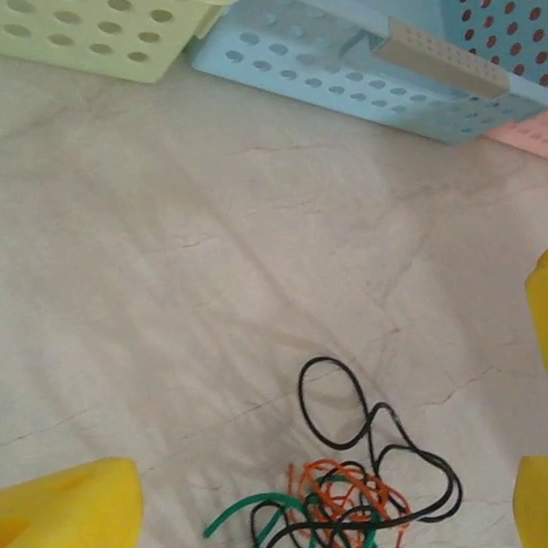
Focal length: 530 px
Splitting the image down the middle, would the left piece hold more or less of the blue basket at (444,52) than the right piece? less
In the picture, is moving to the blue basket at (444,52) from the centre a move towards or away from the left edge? away from
